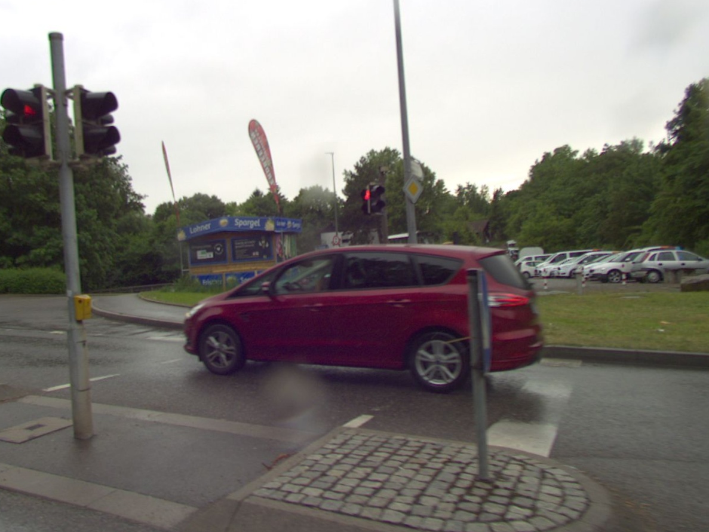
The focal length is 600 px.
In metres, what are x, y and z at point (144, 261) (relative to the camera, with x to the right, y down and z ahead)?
(-18.65, -0.41, 51.07)

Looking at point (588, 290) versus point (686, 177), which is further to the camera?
point (686, 177)

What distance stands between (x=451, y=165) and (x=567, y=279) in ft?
18.8

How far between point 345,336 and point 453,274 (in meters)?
1.41

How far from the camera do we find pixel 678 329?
10.6 m

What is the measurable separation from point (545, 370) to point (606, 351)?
1.95ft

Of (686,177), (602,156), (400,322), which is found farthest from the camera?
(602,156)

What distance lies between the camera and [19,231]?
37502 mm

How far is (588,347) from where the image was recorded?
6.16 metres

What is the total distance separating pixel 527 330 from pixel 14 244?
38071 millimetres

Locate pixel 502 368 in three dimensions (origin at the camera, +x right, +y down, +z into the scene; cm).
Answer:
(149, 102, 640)

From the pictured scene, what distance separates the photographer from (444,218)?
11.9 metres

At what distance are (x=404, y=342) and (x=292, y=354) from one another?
1380 millimetres

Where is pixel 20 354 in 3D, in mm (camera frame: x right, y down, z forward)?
(-5898, 1520, 9849)

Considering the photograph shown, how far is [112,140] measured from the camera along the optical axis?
15.2ft

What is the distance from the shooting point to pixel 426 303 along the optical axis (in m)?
6.65

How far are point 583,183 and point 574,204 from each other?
12.0 ft

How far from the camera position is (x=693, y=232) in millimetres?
35785

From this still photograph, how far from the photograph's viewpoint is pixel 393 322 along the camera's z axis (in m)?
6.77

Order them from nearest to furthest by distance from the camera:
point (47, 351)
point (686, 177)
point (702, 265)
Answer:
point (47, 351)
point (702, 265)
point (686, 177)

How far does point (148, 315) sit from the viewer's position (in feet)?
47.8

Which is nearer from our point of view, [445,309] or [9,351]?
[445,309]

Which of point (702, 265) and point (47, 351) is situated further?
point (702, 265)
